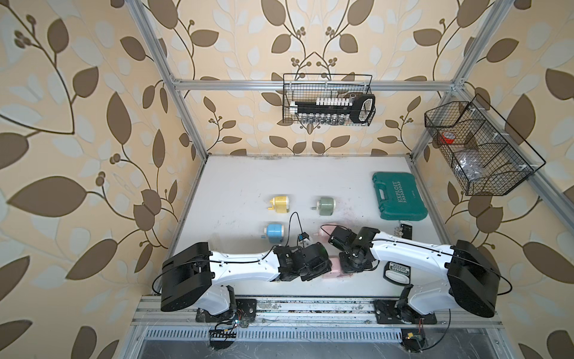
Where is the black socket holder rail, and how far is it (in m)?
(360, 106), 0.847 m
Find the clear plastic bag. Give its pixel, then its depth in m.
(465, 165), 0.715 m
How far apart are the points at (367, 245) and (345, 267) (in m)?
0.199
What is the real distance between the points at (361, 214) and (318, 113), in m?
0.486
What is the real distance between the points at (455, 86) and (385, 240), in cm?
77.1
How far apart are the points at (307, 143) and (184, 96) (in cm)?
62.9
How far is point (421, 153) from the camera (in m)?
1.213
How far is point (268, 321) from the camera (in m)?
0.739
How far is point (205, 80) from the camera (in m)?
0.933
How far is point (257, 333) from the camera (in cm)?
72.1
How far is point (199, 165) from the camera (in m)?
1.247
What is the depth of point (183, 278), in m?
0.453
